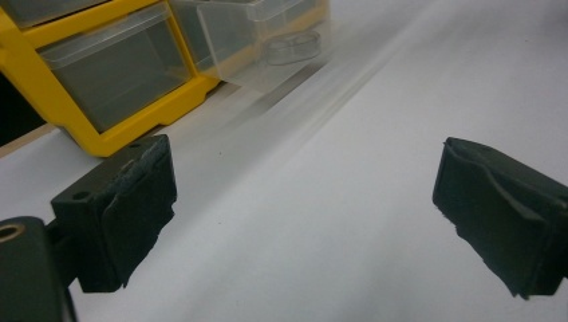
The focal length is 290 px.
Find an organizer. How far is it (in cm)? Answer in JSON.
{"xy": [271, 35], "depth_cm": 24.9}
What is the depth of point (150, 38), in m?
0.275
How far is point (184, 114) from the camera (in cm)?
31.8
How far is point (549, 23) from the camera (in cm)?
32.4
